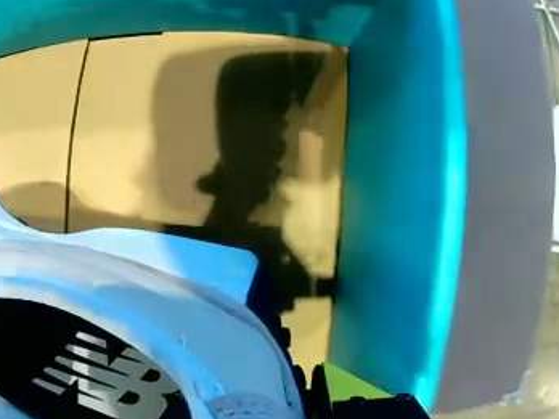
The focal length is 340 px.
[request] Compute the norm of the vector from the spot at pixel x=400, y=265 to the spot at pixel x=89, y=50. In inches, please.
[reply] Close to 11.0 in.
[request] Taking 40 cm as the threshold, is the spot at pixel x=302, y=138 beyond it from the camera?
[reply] Nope.
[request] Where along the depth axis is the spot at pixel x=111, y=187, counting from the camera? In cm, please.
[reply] Somewhere near 23.3 cm.
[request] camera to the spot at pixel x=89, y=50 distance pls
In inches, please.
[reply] About 9.0 in from the camera.
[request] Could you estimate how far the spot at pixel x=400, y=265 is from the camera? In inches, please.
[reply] About 5.6 in.
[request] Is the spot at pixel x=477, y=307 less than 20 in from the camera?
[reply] Yep.
